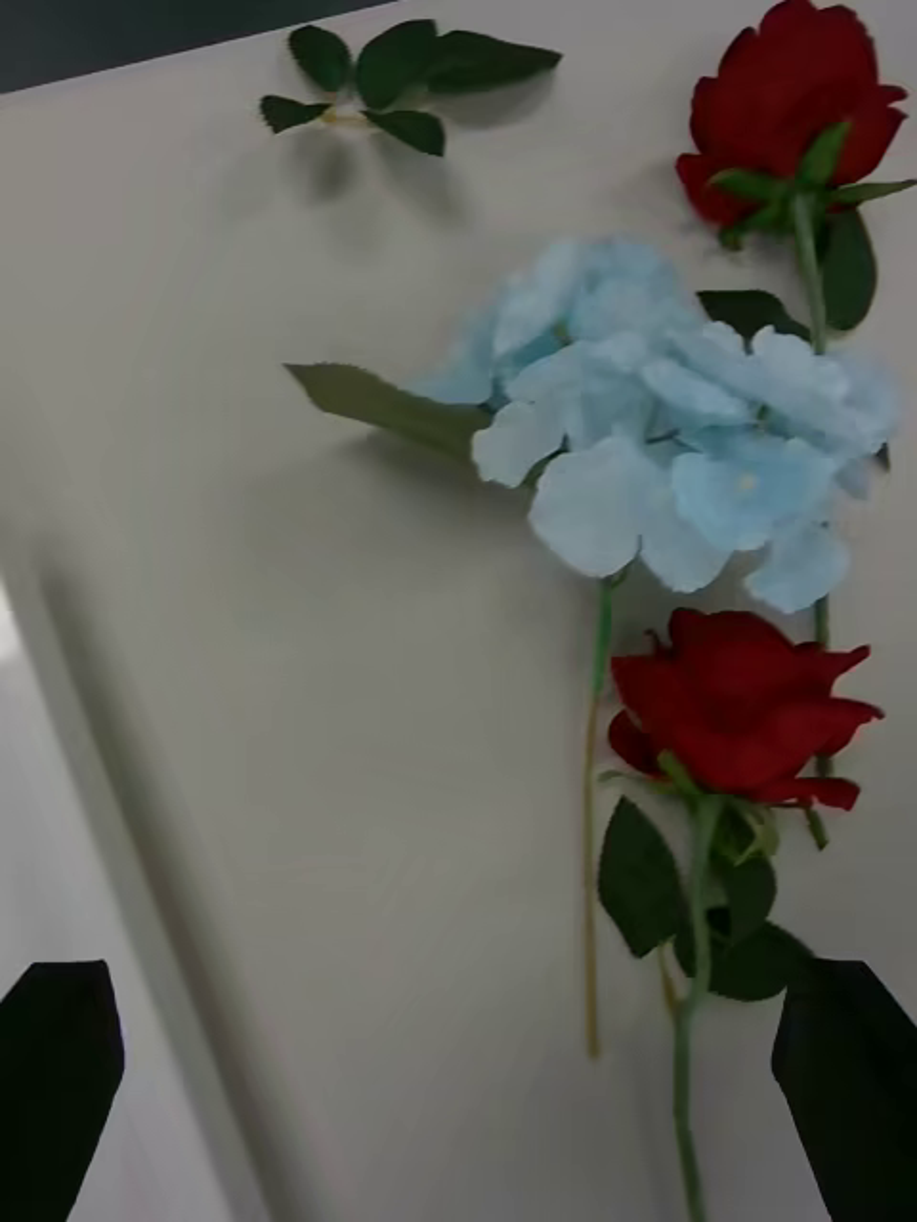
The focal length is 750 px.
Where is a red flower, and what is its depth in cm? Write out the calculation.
Position in the image: (734, 697)
Edge pixels: (613, 674), (854, 732)
Apparent size = √((854 − 613)² + (732 − 674)²) = 248 px
True size ≈ 8.1 cm
Distance = focal length × true size ÷ apparent size = 750 × 8.1 ÷ 248 = 24.5 cm
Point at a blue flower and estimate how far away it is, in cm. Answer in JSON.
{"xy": [660, 449], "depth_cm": 22.4}
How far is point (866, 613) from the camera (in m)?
0.33
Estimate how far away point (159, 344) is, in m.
0.31
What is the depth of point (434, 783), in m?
0.29
